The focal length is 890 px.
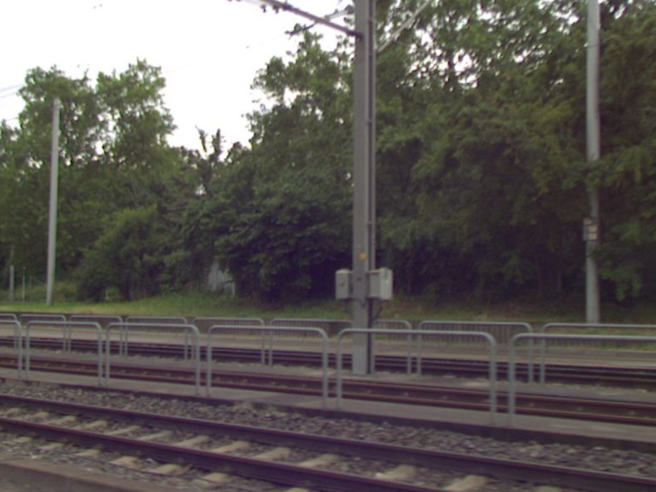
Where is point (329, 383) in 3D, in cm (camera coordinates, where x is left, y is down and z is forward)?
(-1, 181, 1202)

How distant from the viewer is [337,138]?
3968 centimetres

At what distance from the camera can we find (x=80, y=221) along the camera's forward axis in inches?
2101

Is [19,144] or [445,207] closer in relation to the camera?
[445,207]

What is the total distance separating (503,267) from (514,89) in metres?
5.20

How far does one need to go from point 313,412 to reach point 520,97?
19.4 metres

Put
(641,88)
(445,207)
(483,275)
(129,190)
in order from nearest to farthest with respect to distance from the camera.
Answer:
1. (641,88)
2. (445,207)
3. (483,275)
4. (129,190)

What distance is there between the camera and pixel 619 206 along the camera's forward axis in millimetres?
27272

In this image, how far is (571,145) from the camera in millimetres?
25583

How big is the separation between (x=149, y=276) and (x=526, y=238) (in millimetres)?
27253

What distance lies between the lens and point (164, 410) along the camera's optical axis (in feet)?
33.8

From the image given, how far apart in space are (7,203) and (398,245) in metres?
31.6

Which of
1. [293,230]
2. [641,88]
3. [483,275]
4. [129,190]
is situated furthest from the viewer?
[129,190]

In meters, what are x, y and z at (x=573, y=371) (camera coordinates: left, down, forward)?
(-4.27, 2.16, 16.02)

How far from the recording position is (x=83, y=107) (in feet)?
200

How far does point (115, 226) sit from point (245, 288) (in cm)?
978

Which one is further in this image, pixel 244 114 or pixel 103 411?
pixel 244 114

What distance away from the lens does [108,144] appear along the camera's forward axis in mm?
55855

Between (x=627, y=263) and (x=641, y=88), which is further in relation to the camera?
(x=627, y=263)

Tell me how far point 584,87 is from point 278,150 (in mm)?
23091

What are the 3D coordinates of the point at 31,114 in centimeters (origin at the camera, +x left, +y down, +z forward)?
(1949, -847, 5764)

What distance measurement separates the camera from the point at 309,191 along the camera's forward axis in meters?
32.5

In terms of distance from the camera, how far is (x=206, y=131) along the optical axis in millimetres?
42060
